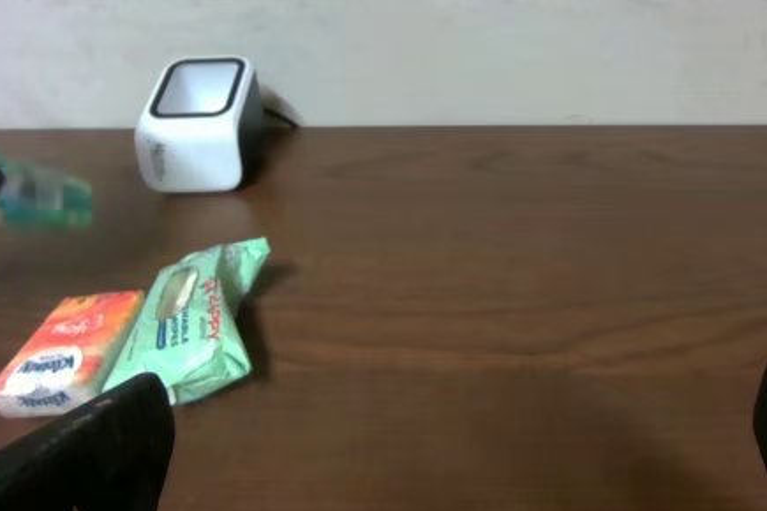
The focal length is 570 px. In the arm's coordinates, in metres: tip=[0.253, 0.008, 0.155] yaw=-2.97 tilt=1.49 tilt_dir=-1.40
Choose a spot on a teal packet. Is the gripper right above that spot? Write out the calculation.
Teal packet: at (182, 342)
Spot straight below the gripper: below the image
Gap right in the image ≈ -0.143 m
Gap up in the image ≈ 0.156 m
Image right, in the arm's axes = (cos(yaw), sin(yaw)) = (cos(-2.97), sin(-2.97)) = (-0.985, -0.171)
Image up, in the arm's axes = (-sin(yaw), cos(yaw)) = (0.171, -0.985)
Move = gap right × image right + gap up × image up = -0.143 × (-0.985, -0.171) + 0.156 × (0.171, -0.985) = (0.168, -0.129) m
New position = tip + move = (0.253, 0.008) + (0.168, -0.129) = (0.421, -0.121) m
Distance to move = √(0.168² + (-0.129)²) = 0.212 m
Lined up (within 0.02 m)? 0.212 ≥ 0.02, so no
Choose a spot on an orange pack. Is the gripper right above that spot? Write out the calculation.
Orange pack: at (53, 377)
Spot straight below the gripper: below the image
Gap right in the image ≈ -0.202 m
Gap up in the image ≈ 0.139 m
Image right, in the arm's axes = (cos(yaw), sin(yaw)) = (cos(-2.97), sin(-2.97)) = (-0.985, -0.171)
Image up, in the arm's axes = (-sin(yaw), cos(yaw)) = (0.171, -0.985)
Move = gap right × image right + gap up × image up = -0.202 × (-0.985, -0.171) + 0.139 × (0.171, -0.985) = (0.223, -0.102) m
New position = tip + move = (0.253, 0.008) + (0.223, -0.102) = (0.476, -0.094) m
Distance to move = √(0.223² + (-0.102)²) = 0.245 m
Lined up (within 0.02 m)? 0.245 ≥ 0.02, so no
